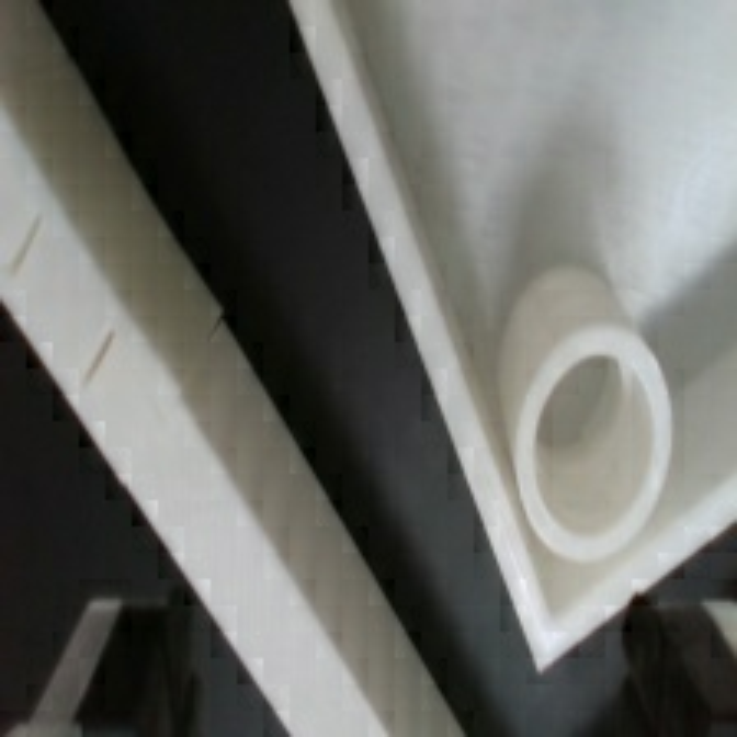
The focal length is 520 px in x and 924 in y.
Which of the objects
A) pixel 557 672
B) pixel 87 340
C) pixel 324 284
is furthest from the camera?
pixel 557 672

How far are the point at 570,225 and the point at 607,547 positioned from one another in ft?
0.14

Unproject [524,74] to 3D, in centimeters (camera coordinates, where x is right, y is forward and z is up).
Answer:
(3.5, 12.1, 3.8)

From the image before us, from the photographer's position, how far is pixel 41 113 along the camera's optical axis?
0.11m

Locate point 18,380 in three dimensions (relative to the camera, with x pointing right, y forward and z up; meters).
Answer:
(-0.102, 0.149, -0.003)

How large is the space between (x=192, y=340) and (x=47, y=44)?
0.05 metres

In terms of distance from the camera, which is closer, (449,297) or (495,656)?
(449,297)

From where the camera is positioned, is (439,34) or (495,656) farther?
(495,656)

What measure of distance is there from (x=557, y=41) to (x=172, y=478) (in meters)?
0.11

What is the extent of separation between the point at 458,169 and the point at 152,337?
75mm

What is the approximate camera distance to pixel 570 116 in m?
0.12

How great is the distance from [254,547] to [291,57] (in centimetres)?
6.7

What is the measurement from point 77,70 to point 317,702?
0.351 feet

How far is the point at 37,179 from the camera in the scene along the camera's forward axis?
0.356ft

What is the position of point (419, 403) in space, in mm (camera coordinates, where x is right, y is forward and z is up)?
(13, 143, -6)

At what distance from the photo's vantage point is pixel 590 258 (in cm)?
13.0

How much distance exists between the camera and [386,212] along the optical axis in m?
0.10

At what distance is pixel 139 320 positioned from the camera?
117 mm

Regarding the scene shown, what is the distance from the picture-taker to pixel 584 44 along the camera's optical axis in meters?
0.12

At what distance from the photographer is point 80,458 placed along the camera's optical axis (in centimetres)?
15.4

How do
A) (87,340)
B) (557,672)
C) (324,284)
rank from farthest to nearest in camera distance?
(557,672) → (324,284) → (87,340)

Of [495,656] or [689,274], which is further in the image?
[495,656]

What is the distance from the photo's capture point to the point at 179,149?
0.13m
